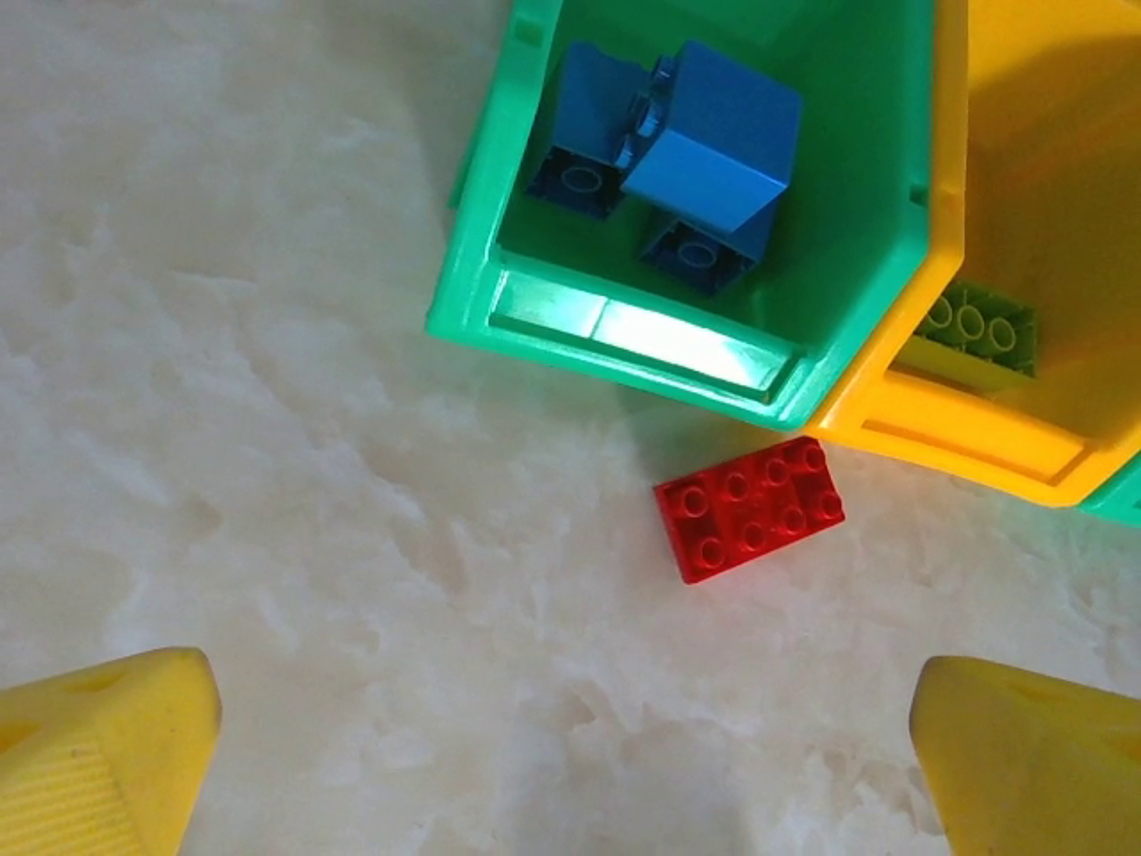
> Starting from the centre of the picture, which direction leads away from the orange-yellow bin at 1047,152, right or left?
left
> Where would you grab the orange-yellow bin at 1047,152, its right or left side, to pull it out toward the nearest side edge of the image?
right
